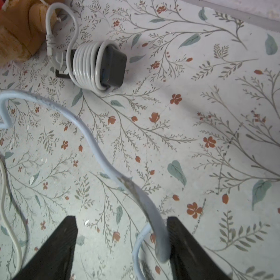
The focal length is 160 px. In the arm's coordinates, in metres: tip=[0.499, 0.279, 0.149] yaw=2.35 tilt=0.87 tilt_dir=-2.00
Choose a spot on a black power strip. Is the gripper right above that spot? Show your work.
Black power strip: at (115, 68)
Spot straight below the gripper: (159, 210)
Error right in the picture: about -0.043 m
Error up in the picture: about 0.183 m
Picture right, in the arm's axes = (cos(yaw), sin(yaw)) = (cos(2.35), sin(2.35)) = (-0.703, 0.711)
Picture up, in the arm's axes = (-sin(yaw), cos(yaw)) = (-0.711, -0.703)
Move = error right * picture right + error up * picture up = -0.043 * (-0.703, 0.711) + 0.183 * (-0.711, -0.703) = (-0.100, -0.159) m
Goal = tip + move = (0.499, 0.279) + (-0.100, -0.159) = (0.399, 0.120) m
Length of the move = sqrt((-0.100)^2 + (-0.159)^2) = 0.188 m
Lined up (within 0.02 m)? 0.188 >= 0.02, so no
